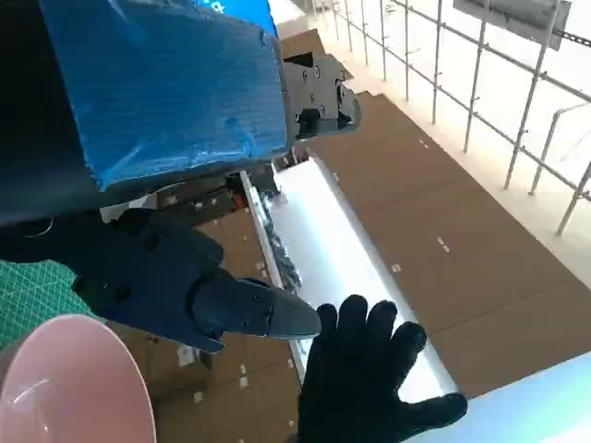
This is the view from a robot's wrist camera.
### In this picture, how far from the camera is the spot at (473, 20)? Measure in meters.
~2.860 meters.

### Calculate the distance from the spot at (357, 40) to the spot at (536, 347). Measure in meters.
~4.172 meters.

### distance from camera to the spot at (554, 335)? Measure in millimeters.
~1797 millimeters.

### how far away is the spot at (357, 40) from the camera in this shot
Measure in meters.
~4.660 meters.

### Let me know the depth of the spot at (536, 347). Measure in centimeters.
~178.0 centimeters.

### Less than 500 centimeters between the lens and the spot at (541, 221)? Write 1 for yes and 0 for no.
1

